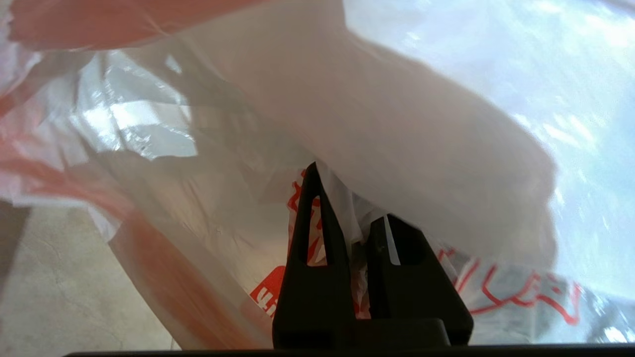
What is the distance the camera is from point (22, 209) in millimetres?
371

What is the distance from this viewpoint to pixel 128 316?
0.434 m

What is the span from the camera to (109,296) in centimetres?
42.1

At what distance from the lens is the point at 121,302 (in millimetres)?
427

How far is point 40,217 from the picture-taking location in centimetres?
37.7

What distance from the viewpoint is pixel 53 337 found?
1.422ft

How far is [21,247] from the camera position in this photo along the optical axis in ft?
1.267

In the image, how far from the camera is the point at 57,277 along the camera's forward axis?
40.4 centimetres
